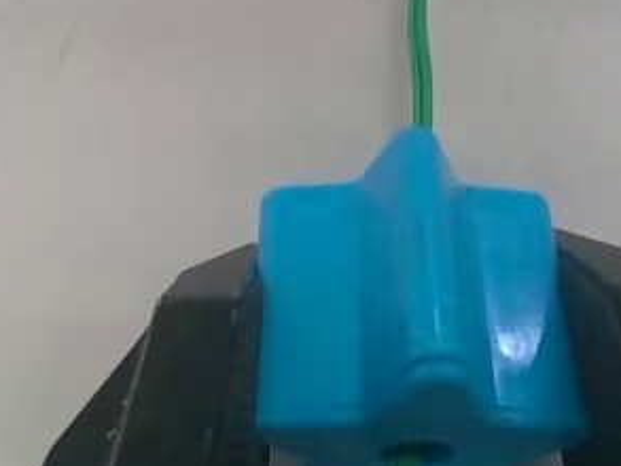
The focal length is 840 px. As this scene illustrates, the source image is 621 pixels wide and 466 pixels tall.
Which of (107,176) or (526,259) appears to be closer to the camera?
(526,259)

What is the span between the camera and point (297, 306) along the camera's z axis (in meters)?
0.084

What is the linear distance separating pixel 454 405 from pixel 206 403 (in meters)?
0.022

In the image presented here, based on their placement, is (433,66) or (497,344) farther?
(433,66)

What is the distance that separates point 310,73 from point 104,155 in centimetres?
3.4

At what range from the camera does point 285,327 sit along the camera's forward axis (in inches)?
3.26

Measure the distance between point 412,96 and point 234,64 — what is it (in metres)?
0.028

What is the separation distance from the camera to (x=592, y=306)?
7.7 cm

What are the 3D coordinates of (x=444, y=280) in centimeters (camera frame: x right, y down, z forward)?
(1.2, 0.4, 7.7)

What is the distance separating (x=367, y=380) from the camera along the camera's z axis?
77 mm

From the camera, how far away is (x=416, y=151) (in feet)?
0.288

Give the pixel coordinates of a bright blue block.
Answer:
[416, 320]

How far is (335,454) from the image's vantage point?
83 millimetres

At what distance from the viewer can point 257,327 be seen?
0.082m

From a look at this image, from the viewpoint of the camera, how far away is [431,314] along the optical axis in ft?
0.244

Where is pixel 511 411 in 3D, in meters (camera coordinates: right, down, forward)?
(0.018, 0.016, 0.076)

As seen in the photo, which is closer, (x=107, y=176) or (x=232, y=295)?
(x=232, y=295)

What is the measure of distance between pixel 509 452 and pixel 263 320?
2.7 centimetres
